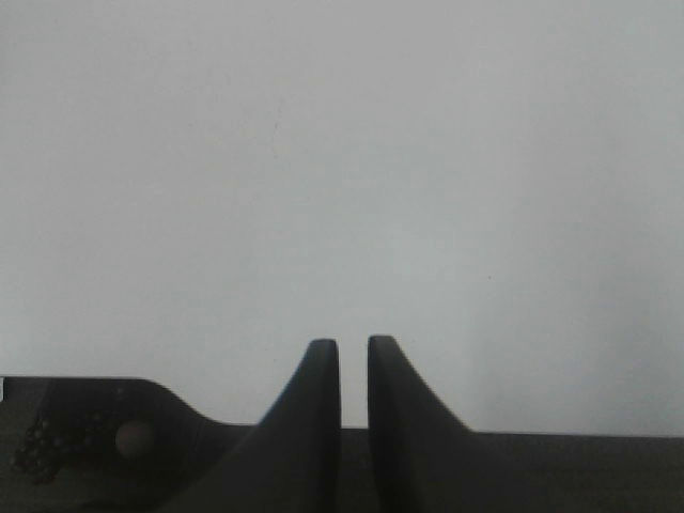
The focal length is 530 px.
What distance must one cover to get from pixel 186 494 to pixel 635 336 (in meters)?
0.297

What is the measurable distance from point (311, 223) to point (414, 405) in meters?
0.253

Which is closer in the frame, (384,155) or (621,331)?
(621,331)

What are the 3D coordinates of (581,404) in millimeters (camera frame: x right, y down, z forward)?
(129, 90, 290)

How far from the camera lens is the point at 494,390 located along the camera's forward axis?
0.971 feet

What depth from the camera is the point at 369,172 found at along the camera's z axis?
343mm

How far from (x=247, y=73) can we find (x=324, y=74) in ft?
0.178

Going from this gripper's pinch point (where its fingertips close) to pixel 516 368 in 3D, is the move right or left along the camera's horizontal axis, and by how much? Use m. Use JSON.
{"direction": "right", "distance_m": 0.097}

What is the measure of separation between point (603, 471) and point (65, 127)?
0.394 m

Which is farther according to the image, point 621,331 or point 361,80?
point 361,80

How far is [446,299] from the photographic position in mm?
313

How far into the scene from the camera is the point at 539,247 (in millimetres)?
319

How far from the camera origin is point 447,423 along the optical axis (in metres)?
0.082

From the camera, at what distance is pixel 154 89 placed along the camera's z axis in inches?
14.84

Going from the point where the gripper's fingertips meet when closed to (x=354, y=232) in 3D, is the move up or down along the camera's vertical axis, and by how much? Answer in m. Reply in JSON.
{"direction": "up", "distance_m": 0.034}

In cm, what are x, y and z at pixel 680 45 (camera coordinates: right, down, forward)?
(22.1, -12.5, 35.2)

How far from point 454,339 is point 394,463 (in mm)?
232

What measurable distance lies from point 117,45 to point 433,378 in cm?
31.9

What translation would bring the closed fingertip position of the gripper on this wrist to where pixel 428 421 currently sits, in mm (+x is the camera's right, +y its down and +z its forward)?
(13, -3, -38)

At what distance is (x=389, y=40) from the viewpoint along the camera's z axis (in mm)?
373

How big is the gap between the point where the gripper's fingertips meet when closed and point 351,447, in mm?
195

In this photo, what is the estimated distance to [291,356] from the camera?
311mm

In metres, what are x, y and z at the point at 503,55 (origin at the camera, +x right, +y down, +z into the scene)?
(0.109, -0.122, 0.362)

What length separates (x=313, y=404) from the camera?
0.286ft
